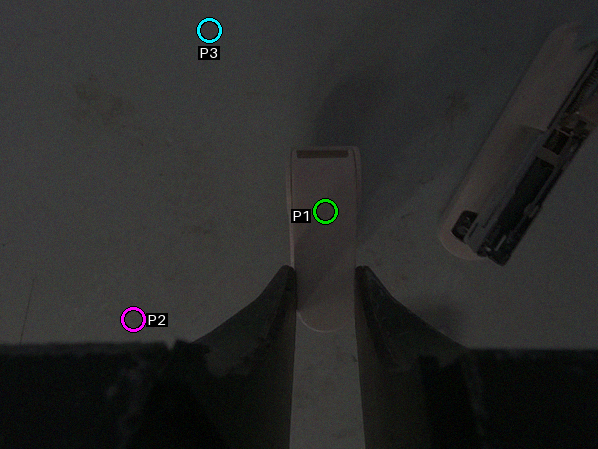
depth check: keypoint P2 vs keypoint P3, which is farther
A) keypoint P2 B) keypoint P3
A
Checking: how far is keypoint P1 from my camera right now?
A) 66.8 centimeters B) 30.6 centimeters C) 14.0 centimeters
C
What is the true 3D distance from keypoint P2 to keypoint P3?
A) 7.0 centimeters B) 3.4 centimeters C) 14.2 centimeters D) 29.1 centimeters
C
